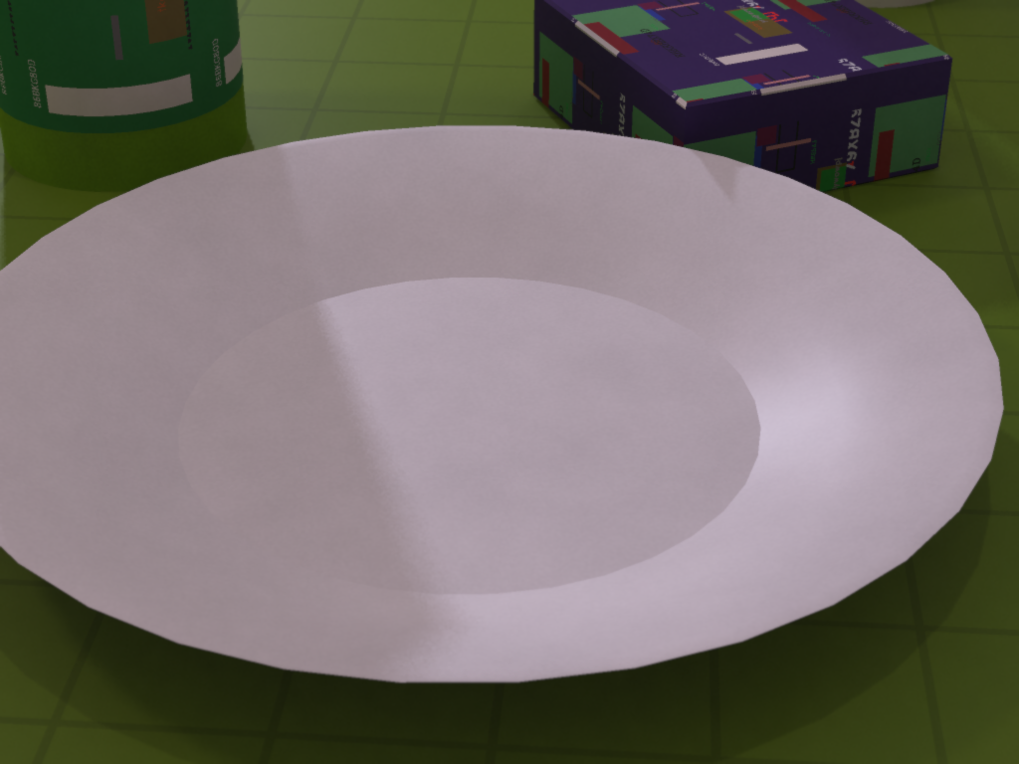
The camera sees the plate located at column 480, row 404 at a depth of 14 in.
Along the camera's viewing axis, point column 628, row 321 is 15 in out.
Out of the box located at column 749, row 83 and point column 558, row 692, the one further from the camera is the box located at column 749, row 83.
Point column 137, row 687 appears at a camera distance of 11 in.
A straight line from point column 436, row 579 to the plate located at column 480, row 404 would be 2 in long.
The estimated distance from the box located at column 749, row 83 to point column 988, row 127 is 3 in.
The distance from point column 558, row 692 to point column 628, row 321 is 4 in.
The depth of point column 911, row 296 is 14 in.
